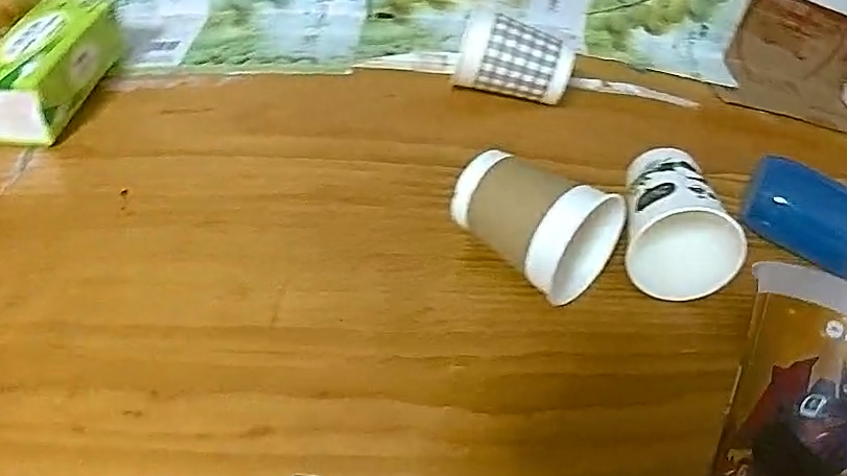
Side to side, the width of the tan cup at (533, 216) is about 0.057 m.
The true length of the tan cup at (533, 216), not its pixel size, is 0.100 m.
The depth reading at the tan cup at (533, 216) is 0.339 m.
